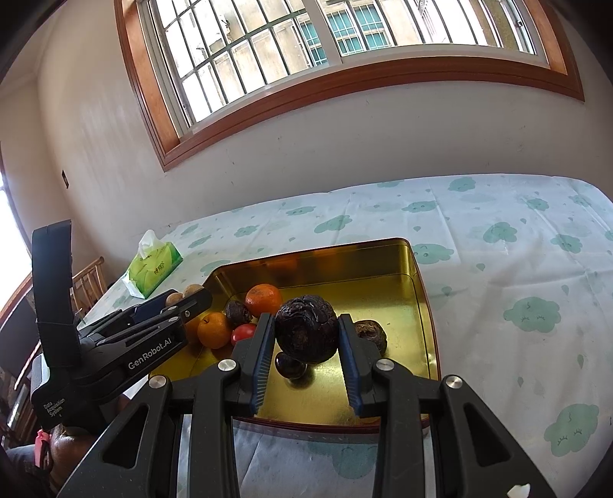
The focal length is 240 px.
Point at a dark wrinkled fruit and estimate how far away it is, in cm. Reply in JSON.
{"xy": [305, 322], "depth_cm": 10.9}
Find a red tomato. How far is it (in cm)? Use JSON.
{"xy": [245, 331], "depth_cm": 21.8}
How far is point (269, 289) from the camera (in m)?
0.254
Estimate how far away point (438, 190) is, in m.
0.385
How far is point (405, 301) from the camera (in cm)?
21.7
